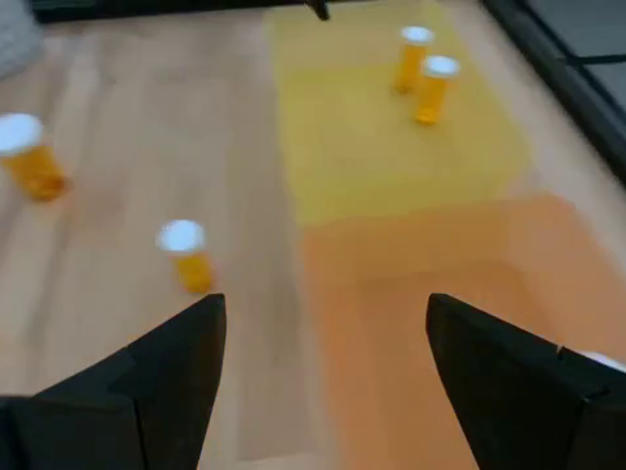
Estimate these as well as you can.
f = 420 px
Range to the spot at <102, 31> in m? Just the number. 0.537
depth of the spot at <567, 111>
Measure in m. Just the number. 0.446
From the camera's point of view, is the spot at <324, 299> or the spot at <221, 157> farther away? spot at <221, 157>
In this picture, how far from the camera is the spot at <35, 317> in m? Just the number. 0.298
Hey, which is nearer the camera, the spot at <55, 125> or the spot at <294, 273>? spot at <294, 273>
Measure the straight-line distance from the spot at <35, 317> to the spot at <567, 111>. Measure in m. Just the number. 0.522
